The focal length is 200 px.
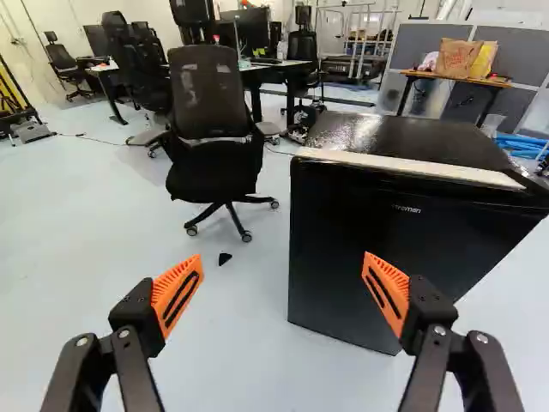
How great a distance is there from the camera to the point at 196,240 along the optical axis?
1306mm

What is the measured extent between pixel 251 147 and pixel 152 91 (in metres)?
1.403

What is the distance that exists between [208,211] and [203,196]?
0.393 m

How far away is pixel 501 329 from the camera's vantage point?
0.869 metres

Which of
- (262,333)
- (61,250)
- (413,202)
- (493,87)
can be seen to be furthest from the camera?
(493,87)

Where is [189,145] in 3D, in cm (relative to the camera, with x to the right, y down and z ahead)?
(-53.7, -39.9, 116.5)

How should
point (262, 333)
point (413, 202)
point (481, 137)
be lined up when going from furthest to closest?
point (262, 333) → point (481, 137) → point (413, 202)

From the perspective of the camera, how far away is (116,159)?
227.8 centimetres

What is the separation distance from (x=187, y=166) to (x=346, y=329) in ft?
3.391

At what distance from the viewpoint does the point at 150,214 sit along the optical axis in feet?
4.989

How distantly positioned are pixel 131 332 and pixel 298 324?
0.915m

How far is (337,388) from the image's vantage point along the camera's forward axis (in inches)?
29.66

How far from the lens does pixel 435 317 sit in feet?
0.353

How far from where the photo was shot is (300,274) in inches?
26.03

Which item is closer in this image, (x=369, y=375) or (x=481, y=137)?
(x=481, y=137)

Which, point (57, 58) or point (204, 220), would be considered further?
point (57, 58)

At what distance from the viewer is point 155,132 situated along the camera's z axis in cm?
92.5

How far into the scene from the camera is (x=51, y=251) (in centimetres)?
124.7

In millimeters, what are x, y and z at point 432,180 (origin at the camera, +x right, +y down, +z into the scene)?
(273, -63, 370)

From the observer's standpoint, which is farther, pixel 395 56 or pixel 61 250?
pixel 395 56

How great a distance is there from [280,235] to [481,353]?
1.250 m

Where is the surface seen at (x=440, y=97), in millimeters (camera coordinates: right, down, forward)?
(1970, -1477, 2511)

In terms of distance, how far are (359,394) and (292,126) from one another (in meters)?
2.552
